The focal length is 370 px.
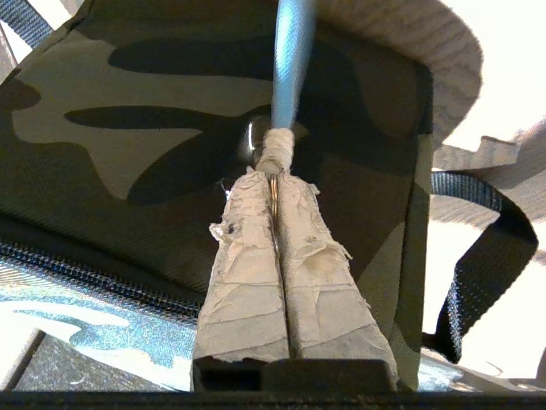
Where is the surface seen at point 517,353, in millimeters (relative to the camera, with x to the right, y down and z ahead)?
(323, 198, 514)

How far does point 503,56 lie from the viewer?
189mm

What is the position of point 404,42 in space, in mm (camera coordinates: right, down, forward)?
(67, -83, 195)

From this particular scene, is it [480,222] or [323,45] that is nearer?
[323,45]

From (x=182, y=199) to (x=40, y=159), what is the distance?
60 millimetres

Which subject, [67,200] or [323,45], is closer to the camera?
[67,200]

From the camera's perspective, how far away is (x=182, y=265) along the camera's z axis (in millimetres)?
133

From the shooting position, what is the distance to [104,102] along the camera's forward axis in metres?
0.157

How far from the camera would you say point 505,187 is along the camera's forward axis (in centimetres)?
26.1

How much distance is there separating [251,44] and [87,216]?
11.3 centimetres

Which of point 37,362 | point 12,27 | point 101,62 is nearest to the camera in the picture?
point 101,62

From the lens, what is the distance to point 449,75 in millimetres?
204

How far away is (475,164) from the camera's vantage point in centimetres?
25.1

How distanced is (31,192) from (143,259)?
0.051 m

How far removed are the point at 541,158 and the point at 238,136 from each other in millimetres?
191

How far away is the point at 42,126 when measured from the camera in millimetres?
147

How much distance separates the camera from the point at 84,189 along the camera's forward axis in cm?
13.7

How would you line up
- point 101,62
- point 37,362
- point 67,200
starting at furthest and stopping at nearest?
point 37,362 > point 101,62 > point 67,200

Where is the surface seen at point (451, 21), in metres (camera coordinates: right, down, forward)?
(0.084, -0.086, 0.181)

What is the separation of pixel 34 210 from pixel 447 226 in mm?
297

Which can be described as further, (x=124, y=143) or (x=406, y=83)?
(x=406, y=83)

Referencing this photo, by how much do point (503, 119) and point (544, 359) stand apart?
43.1 centimetres

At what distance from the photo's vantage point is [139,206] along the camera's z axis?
5.47 inches
